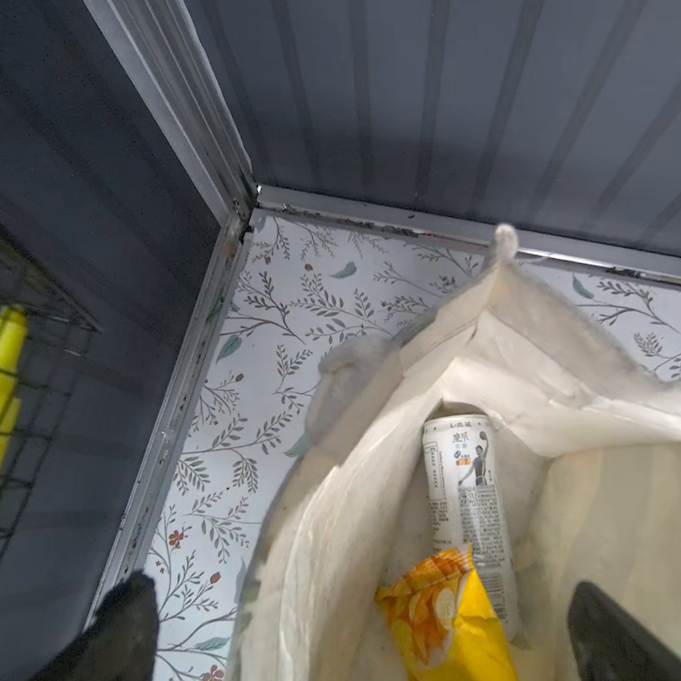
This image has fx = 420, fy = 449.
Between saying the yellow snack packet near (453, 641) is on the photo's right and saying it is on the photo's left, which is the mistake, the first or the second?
The second.

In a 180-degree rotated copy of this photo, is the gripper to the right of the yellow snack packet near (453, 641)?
Yes.

